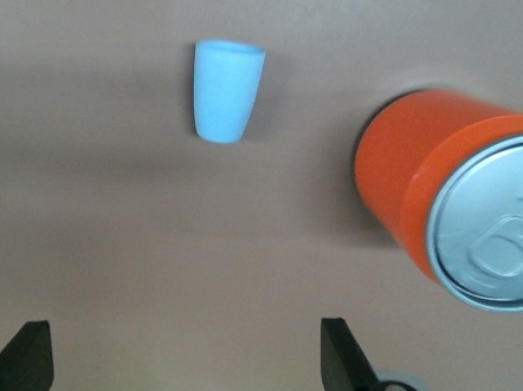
Dragging the grey pull-tab lid to the left in the image: away from the centre or toward the centre?

toward the centre

Shifting the grey pull-tab lid which way, right or left in the camera view, would widen the horizontal gap between it and the cup?

right

